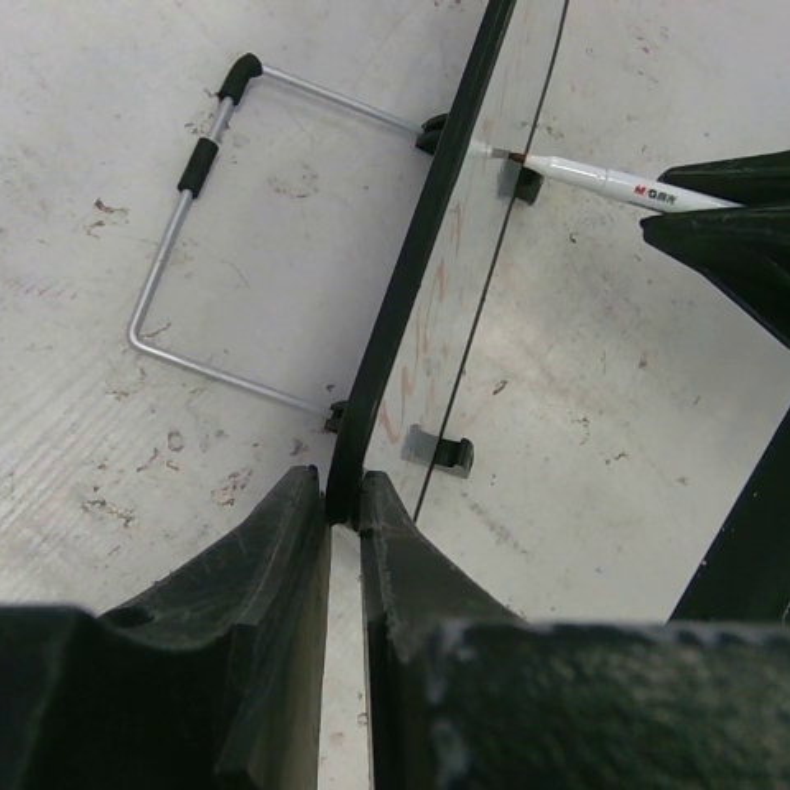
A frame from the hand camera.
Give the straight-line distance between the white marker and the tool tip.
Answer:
Roughly 17.6 cm.
